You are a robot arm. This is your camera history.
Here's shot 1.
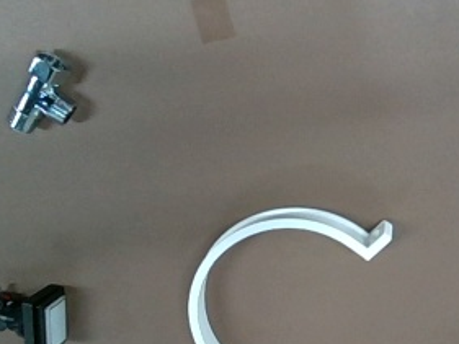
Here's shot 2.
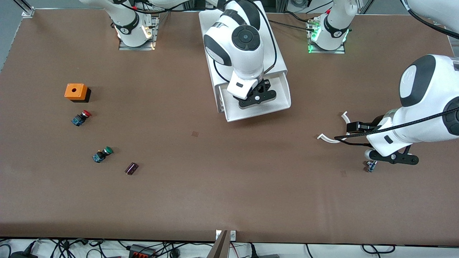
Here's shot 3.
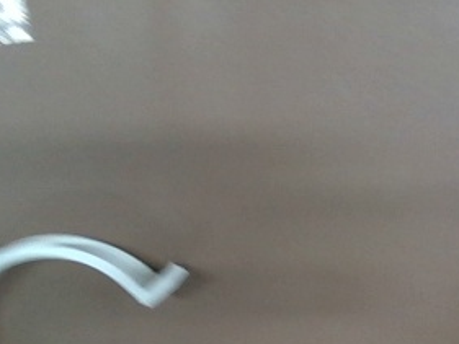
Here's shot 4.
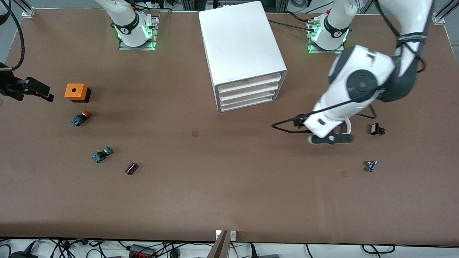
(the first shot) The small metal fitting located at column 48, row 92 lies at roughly 46.4 centimetres from the camera.
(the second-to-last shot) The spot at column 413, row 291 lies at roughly 40.2 centimetres from the camera.
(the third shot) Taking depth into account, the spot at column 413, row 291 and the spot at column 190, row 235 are 15.2 centimetres apart.
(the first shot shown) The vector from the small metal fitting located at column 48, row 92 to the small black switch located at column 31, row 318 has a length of 17.1 centimetres.
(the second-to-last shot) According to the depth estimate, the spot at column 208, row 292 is 42.6 centimetres from the camera.
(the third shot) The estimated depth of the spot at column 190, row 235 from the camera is 42.2 centimetres.
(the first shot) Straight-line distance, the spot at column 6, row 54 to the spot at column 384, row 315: 33.7 centimetres.
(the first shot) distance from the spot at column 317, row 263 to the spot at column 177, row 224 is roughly 11.1 centimetres
